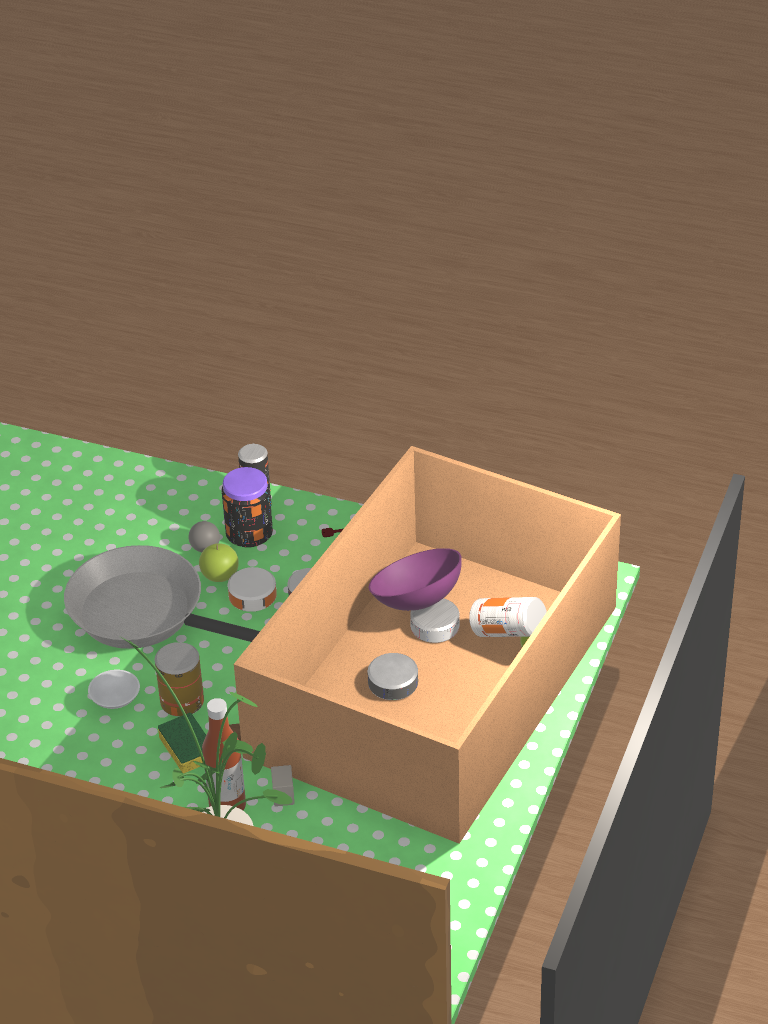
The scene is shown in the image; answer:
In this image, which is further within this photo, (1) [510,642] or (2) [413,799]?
(1) [510,642]

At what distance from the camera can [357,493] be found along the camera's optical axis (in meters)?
5.22

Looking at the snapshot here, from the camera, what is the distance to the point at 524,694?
12.225 feet

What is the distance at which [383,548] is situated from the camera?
405.4 cm

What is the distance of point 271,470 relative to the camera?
5292mm

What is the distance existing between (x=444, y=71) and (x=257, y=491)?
277.1 centimetres

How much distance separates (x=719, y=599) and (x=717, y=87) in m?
2.87

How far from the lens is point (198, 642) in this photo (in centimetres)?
401.3

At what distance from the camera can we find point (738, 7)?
679.3 centimetres

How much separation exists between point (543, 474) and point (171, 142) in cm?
170.5

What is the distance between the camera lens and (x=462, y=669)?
3.94 metres

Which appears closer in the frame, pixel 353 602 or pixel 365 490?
pixel 353 602

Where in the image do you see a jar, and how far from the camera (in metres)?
(247, 507), 4.119 metres

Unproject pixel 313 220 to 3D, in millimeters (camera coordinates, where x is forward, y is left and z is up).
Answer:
(6035, 184, 760)

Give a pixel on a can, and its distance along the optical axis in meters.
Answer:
[252,589], 4.058 meters

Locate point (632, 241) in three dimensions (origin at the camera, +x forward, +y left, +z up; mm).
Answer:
(5926, -637, 693)

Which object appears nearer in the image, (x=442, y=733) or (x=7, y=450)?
(x=442, y=733)

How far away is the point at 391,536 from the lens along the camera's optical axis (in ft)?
13.36

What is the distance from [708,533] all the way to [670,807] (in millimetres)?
1276
